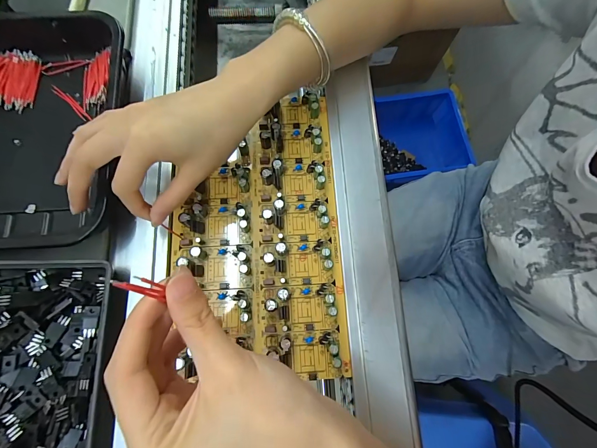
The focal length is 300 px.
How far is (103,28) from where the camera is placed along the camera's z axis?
0.272 meters

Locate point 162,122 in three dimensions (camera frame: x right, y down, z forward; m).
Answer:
(-0.086, -0.064, 0.187)

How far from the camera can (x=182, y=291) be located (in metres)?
0.130

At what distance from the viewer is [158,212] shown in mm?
220

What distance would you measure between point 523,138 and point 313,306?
0.238m

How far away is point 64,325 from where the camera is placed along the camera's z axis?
0.708ft

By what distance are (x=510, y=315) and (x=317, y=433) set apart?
0.386 m

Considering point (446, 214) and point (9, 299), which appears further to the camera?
point (446, 214)

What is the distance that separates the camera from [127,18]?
12.31 inches

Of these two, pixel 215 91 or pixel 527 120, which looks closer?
pixel 215 91

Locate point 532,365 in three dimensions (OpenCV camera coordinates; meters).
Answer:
(0.338, 0.204, 0.428)

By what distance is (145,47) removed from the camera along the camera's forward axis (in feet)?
0.999

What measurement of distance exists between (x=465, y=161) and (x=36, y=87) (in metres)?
1.113

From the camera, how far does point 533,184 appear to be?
0.276 metres

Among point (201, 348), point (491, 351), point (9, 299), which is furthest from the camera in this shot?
point (491, 351)

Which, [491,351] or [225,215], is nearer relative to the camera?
[225,215]

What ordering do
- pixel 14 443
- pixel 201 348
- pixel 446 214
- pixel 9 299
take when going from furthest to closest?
pixel 446 214 → pixel 9 299 → pixel 14 443 → pixel 201 348

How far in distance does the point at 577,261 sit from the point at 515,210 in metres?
0.070

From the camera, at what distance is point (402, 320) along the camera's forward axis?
0.408 metres

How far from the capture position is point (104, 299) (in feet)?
0.715

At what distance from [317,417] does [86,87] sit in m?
0.334

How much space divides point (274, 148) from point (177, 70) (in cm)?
13.8

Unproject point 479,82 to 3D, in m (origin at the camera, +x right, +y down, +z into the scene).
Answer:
(0.693, -0.543, 1.134)
